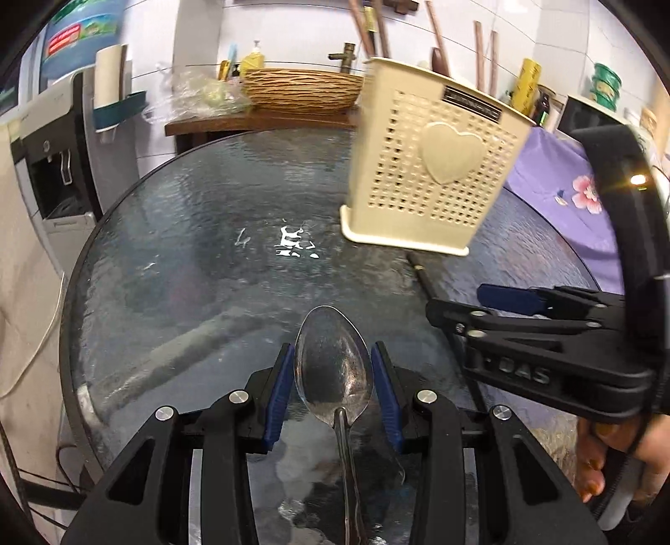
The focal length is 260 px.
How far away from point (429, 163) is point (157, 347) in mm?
227

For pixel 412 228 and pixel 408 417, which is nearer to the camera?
pixel 408 417

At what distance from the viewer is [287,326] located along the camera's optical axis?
157mm

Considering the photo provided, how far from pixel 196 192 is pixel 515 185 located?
789 millimetres

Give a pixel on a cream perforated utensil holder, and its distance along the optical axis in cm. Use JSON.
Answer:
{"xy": [435, 168], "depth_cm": 17.2}

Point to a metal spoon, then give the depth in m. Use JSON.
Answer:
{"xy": [333, 369], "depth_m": 0.111}

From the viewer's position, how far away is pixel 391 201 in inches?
7.86

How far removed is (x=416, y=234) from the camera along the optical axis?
223mm

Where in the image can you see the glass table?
(188, 252)

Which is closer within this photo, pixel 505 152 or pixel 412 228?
pixel 505 152

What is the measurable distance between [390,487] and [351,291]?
13.3 centimetres

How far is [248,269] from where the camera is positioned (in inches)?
7.36

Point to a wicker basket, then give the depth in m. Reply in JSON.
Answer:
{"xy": [301, 88], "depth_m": 0.544}

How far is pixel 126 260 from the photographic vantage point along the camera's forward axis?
171 mm

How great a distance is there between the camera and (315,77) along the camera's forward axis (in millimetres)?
523

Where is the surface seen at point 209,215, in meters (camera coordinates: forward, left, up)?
(0.230, 0.125, 0.067)

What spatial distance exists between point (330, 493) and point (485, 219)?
37.6 cm

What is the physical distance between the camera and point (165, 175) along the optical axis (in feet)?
0.94

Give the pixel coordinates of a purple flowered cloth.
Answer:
(565, 189)

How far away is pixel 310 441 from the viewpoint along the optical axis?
111mm

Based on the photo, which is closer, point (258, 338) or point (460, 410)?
point (460, 410)

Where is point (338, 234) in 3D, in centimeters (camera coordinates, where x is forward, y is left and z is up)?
(23.4, -0.3, 4.4)
